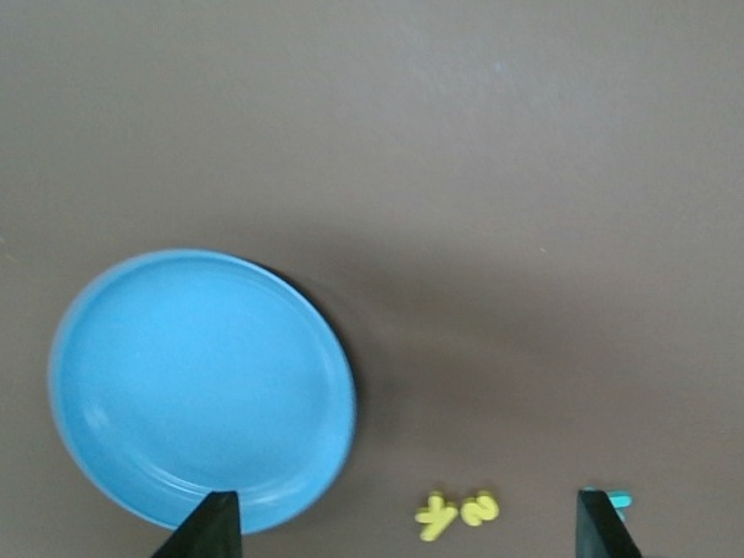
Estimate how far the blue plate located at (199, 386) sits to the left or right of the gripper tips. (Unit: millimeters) left by 159 mm
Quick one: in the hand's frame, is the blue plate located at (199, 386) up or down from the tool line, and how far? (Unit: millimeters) down by 25 mm
